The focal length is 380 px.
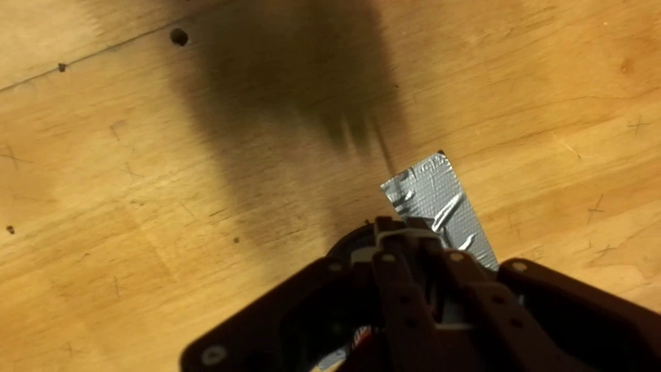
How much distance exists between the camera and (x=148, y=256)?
0.260 m

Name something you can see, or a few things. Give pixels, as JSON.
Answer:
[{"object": "thin rubber band", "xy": [410, 232]}]

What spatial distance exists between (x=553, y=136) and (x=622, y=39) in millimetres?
69

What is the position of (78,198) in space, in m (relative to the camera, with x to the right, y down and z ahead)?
(-0.161, 0.007, 0.241)

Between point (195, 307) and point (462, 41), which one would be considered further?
point (195, 307)

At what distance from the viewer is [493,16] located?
0.736ft

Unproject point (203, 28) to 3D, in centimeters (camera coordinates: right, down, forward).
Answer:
(-7.2, -9.0, 21.2)

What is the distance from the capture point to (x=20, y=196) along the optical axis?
0.237m

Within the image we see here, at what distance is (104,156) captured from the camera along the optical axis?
233 mm

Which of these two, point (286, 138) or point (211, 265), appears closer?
point (286, 138)

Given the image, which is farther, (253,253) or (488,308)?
(253,253)

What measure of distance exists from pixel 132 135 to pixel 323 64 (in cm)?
12.3

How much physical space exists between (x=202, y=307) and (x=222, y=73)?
0.552 ft

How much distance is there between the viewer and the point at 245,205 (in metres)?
0.253

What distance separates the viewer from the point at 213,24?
0.212 meters

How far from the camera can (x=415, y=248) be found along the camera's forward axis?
140 mm

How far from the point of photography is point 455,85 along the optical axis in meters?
0.237
